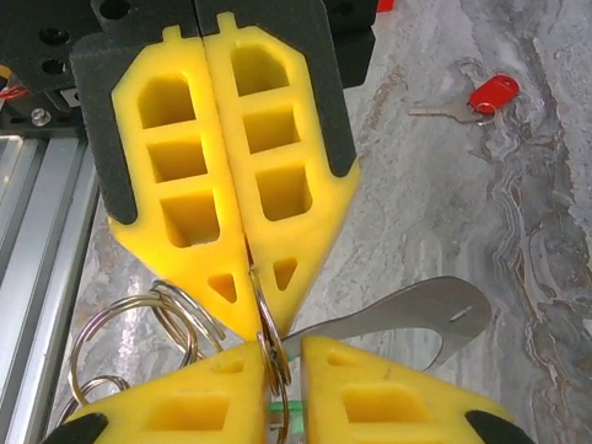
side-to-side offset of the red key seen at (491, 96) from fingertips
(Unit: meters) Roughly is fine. right 0.15 m
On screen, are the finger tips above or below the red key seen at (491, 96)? below
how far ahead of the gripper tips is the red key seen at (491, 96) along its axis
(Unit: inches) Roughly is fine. 11 in
